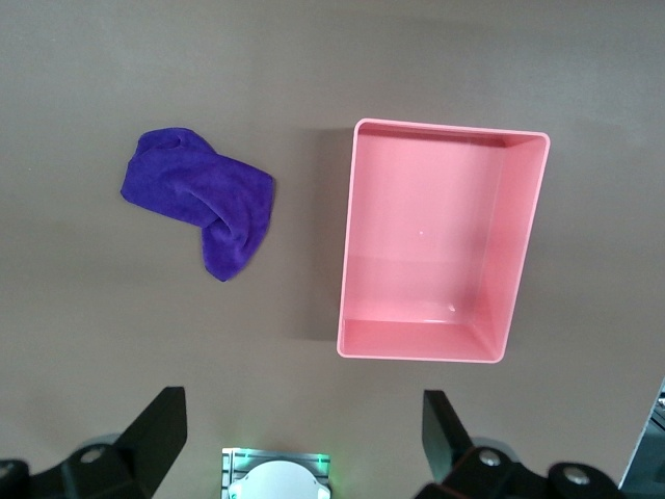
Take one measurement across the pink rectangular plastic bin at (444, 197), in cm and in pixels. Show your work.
Physical span ≈ 24.9 cm
Opposite edges: (346, 236), (525, 251)
Span in pixels = √((525 - 346)² + (251 - 236)²) = 180 px
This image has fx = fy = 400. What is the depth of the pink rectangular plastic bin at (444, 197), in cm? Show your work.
Distance = focal length · physical span / span in pixels = 400 · 24.9 / 180 = 55.3 cm
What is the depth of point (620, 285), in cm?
65.3
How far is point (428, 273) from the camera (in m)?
0.632
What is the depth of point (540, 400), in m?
0.717
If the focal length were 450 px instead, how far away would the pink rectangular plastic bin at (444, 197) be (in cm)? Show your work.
Distance = focal length · physical span / span in pixels = 450 · 24.9 / 180 = 62.2 cm
